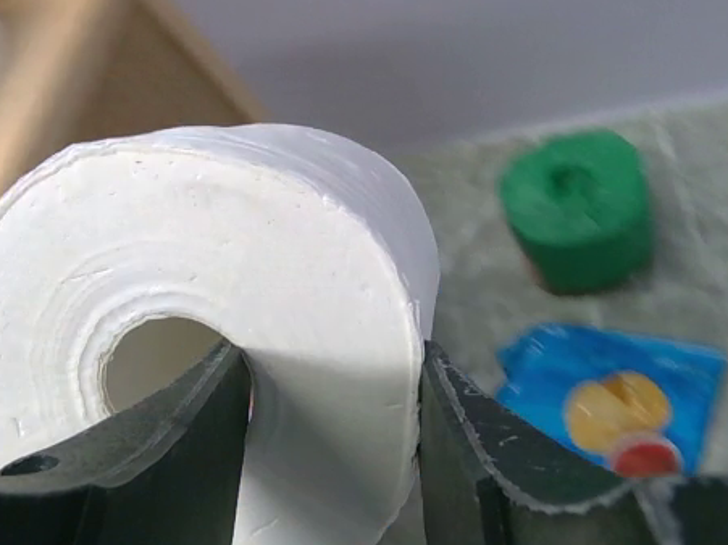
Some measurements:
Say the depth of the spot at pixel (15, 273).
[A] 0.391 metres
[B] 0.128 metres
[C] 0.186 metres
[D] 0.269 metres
B
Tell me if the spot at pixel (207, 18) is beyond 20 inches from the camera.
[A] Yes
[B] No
A
